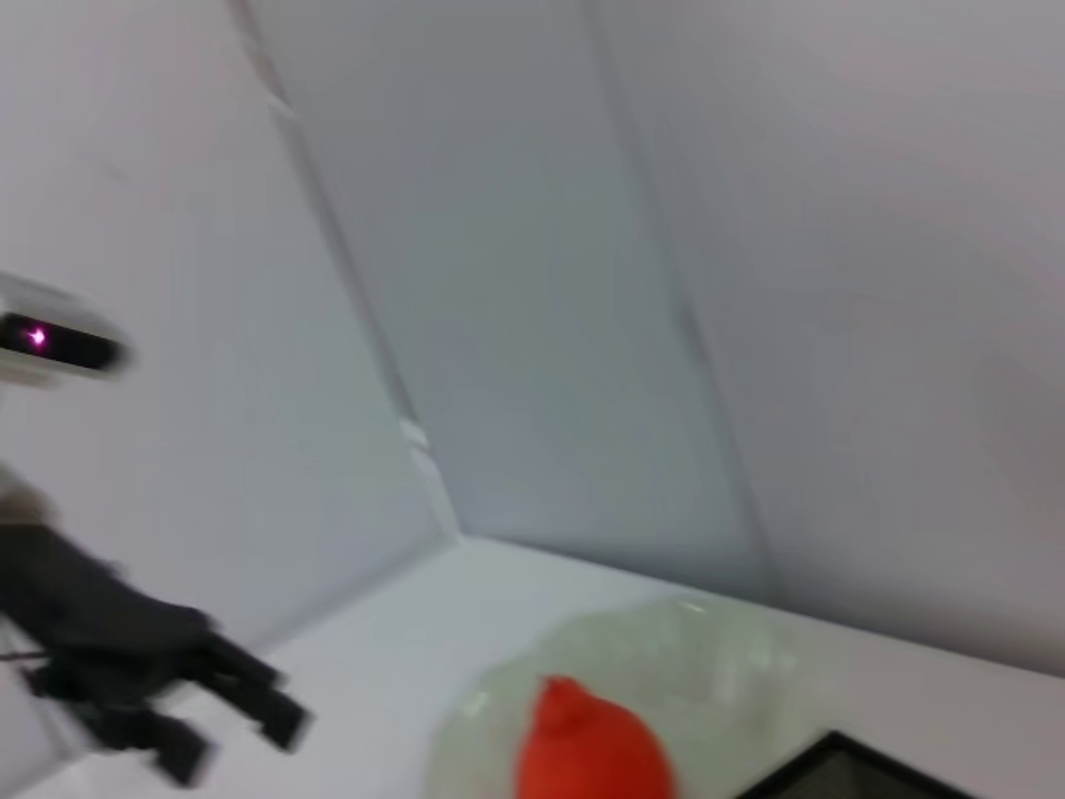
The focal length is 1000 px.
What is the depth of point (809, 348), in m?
0.59
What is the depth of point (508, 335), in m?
0.84
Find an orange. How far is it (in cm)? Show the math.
Position in the image: (591, 751)
Edge pixels: (526, 737), (654, 737)
Span in pixels = 654 - 526 = 128 px
Actual span: about 6.6 cm
Distance from the camera = focal length * actual span / span in pixels = 1000 * 6.6 / 128 = 51.6 cm
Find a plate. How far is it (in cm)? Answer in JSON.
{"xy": [733, 668], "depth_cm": 61.1}
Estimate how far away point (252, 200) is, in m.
0.94
